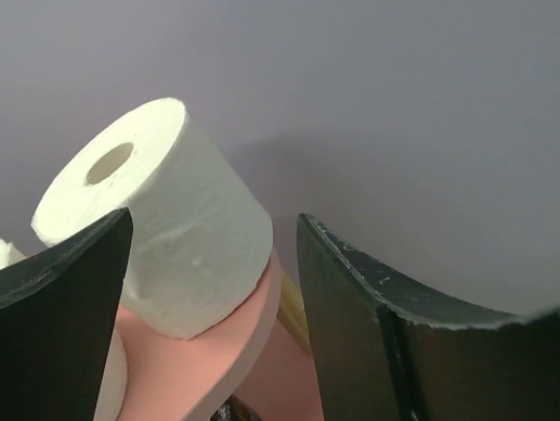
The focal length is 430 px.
- How long is a straight line from the fingertips to the pink board at [208, 364]?
- 12.0 cm
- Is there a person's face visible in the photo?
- No, no face is visible in the photo.
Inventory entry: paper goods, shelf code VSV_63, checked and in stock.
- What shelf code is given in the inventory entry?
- VSV_63
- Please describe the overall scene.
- A white roll with a hole in its centre rests on a pink surface with a curved, pale edge. Two dark gripper fingers extend into the view from the lower left and lower right. The background is plain and grey, and parts of other objects can be seen near the bottom and left edges.
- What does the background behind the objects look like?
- A plain grey surface
